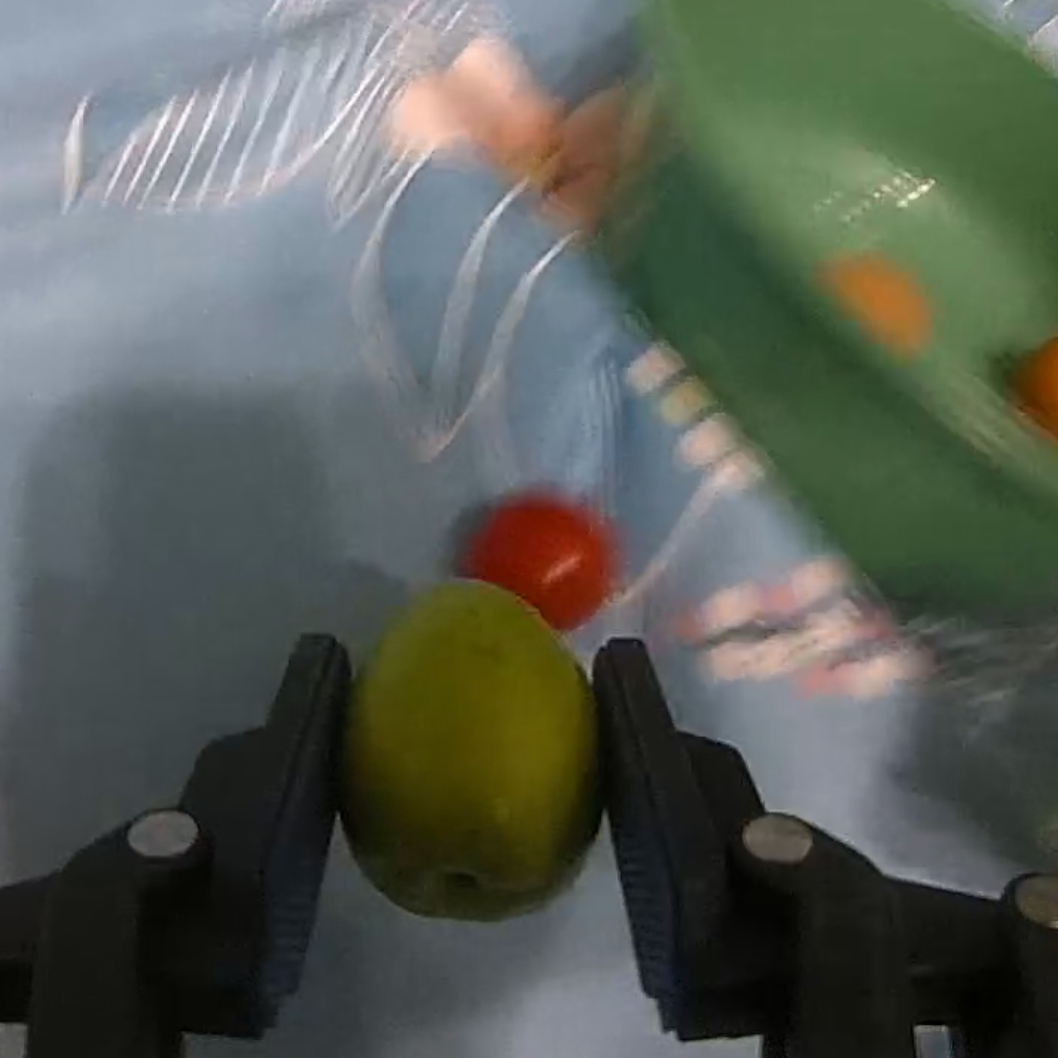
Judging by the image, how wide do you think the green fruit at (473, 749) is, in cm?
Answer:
3.0 cm
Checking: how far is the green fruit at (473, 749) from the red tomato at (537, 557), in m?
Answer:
0.069 m
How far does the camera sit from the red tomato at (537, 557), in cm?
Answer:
16.4 cm
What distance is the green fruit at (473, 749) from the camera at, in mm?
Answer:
97 mm
